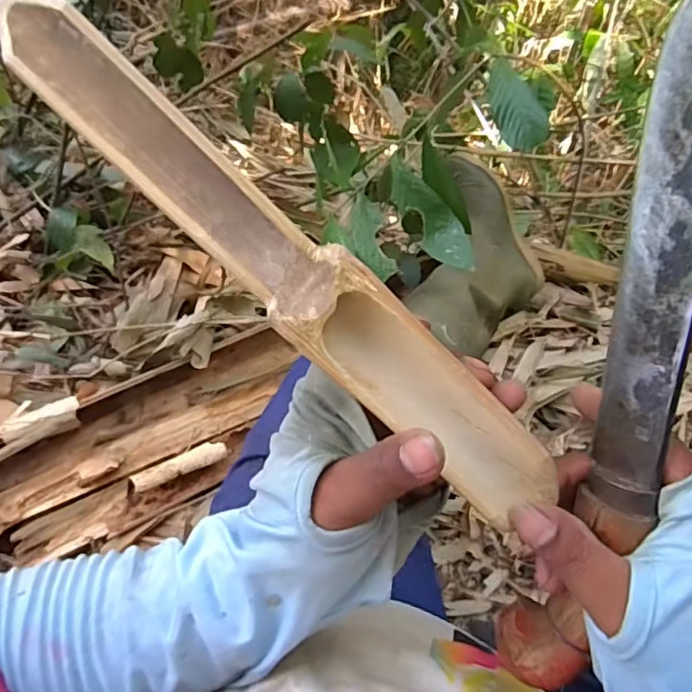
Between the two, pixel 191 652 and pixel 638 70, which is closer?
pixel 191 652

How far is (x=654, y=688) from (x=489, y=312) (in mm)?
689

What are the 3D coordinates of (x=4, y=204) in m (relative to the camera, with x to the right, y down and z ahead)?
(-0.505, -0.210, 0.849)

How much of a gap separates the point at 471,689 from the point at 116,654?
18.0 centimetres

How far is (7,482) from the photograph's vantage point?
682 millimetres

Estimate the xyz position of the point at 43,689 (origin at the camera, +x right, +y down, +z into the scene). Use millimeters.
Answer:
(-141, 160, 282)

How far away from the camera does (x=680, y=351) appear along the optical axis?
230mm

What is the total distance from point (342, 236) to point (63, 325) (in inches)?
15.09

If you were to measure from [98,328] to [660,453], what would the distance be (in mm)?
713

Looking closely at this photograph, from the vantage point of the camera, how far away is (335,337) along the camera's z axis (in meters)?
0.238

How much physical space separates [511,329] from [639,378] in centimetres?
71.8

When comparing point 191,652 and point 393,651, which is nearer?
point 191,652

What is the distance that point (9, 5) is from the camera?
208mm

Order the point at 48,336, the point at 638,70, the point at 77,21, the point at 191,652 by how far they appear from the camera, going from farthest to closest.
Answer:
the point at 638,70
the point at 48,336
the point at 191,652
the point at 77,21

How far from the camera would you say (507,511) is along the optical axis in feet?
0.833

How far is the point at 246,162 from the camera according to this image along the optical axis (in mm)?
1545

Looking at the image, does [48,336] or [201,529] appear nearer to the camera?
[201,529]

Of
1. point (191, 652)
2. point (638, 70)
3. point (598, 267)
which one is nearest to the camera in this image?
point (191, 652)

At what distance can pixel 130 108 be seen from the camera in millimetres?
217

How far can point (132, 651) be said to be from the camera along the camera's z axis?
27.8 centimetres

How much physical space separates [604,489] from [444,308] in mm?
542

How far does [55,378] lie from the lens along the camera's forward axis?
2.508ft

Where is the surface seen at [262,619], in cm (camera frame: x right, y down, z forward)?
(-3.7, 12.3, 26.8)
